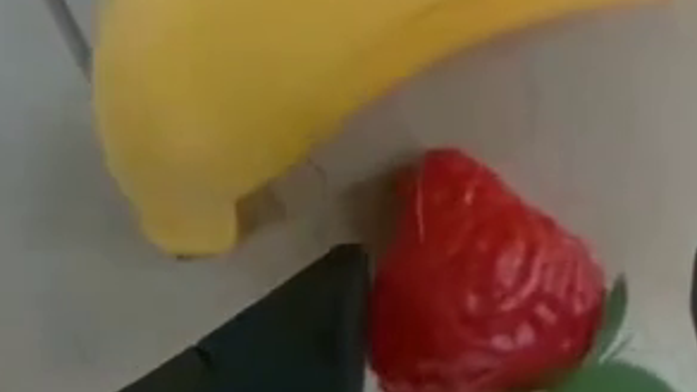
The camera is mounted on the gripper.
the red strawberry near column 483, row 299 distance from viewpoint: 9.2 cm
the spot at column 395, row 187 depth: 11.6 cm
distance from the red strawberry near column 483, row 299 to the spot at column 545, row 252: 1.0 cm
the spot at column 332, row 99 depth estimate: 9.2 cm
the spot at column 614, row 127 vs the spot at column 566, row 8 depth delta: 2.5 cm
